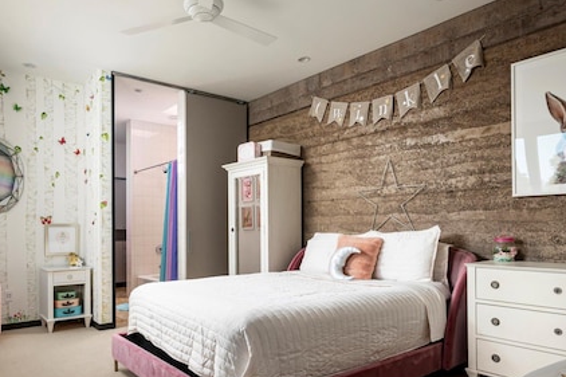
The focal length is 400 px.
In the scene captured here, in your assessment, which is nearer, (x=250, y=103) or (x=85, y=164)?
(x=85, y=164)

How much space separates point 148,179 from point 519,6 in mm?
5006

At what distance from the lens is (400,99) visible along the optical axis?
3685 millimetres

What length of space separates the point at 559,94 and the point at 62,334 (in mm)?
4460

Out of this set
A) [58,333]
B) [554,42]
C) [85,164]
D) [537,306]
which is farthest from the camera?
[85,164]

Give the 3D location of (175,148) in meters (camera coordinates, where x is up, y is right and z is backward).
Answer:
(0.66, -1.81, -6.57)

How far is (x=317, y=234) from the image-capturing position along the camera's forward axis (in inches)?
158

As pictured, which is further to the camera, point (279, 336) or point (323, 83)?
point (323, 83)

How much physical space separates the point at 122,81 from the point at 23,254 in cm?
216

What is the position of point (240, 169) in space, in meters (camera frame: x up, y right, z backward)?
(0.20, -0.49, -4.48)

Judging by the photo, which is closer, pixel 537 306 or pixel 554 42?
pixel 537 306

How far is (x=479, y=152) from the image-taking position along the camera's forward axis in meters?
3.21

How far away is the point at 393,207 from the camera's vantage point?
369cm

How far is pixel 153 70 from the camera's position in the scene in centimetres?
411

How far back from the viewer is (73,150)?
4.36m

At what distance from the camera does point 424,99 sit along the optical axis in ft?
11.7

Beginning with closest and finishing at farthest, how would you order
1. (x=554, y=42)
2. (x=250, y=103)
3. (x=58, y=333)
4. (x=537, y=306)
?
(x=537, y=306) → (x=554, y=42) → (x=58, y=333) → (x=250, y=103)

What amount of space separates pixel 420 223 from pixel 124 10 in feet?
9.41

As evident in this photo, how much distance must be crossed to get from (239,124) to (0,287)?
3256mm

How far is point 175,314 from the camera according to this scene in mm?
2196

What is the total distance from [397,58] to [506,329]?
7.72 feet

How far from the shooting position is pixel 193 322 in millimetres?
2031

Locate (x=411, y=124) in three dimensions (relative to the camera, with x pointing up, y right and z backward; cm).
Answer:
(53, 106, -363)
